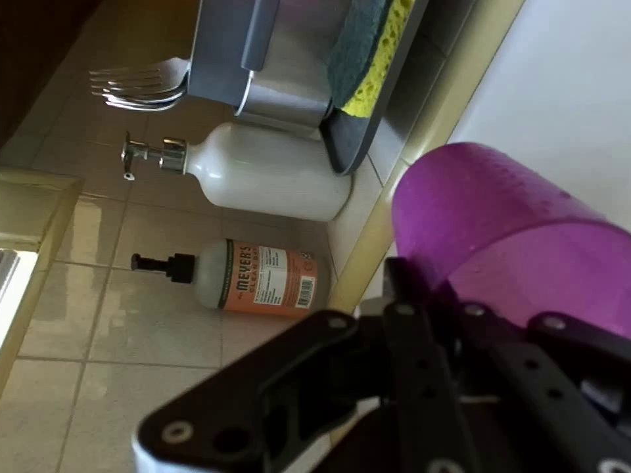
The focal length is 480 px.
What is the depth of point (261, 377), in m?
0.10
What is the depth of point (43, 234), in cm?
48.4
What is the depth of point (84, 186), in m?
0.55
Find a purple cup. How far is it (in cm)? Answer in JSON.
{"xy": [482, 196], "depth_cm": 14.5}
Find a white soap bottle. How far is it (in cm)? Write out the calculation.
Location: (275, 173)
Edge pixels: (122, 149), (352, 184)
Span in pixels = √((352 - 122)² + (184 - 149)²) = 233 px
True span ≈ 20.6 cm
Depth = focal length × true span / span in pixels = 480 × 20.6 / 233 = 42.4 cm
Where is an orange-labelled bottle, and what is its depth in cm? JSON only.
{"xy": [264, 279], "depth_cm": 45.4}
